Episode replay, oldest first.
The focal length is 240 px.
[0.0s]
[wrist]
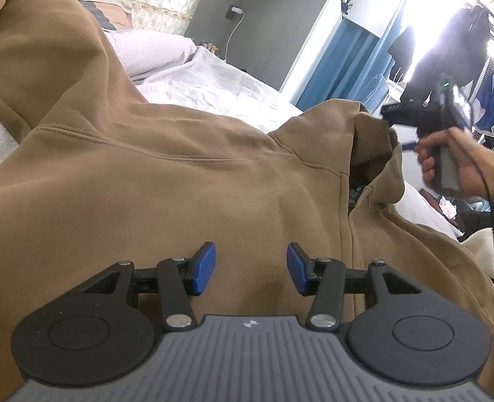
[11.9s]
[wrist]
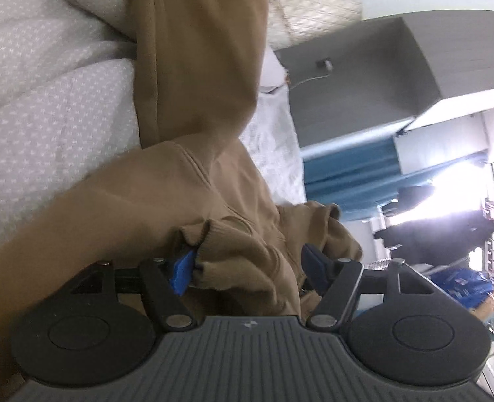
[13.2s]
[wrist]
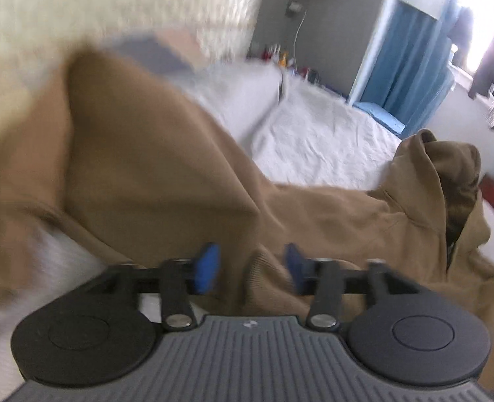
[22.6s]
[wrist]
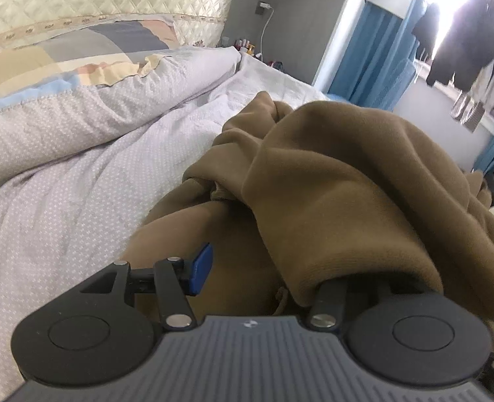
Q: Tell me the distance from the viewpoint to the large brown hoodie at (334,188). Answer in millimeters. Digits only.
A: 109
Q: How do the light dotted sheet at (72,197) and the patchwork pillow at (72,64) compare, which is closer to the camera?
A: light dotted sheet
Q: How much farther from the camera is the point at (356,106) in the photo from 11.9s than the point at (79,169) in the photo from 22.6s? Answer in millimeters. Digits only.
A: 1046
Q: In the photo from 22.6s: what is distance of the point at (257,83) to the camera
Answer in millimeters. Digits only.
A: 706
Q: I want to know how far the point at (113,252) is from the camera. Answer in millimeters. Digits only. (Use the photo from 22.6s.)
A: 208
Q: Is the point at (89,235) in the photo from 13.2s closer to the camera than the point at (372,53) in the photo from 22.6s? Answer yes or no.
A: yes
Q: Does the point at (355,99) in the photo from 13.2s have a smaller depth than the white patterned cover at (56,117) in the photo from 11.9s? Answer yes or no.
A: no
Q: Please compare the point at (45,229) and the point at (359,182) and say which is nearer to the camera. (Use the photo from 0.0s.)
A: point at (45,229)
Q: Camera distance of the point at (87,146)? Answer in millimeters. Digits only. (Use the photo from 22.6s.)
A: 296
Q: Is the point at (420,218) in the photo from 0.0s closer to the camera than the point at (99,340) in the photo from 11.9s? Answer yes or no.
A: no
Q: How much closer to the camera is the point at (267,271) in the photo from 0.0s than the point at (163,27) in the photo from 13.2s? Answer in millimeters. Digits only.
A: 380
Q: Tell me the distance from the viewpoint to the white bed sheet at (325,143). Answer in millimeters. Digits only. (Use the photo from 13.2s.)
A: 539
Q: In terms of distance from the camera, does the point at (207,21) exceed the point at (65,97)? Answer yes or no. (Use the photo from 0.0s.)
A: yes
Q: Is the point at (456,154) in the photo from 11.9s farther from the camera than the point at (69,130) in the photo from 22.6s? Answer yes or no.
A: yes
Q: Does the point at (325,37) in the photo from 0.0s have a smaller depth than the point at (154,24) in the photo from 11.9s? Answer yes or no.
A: no
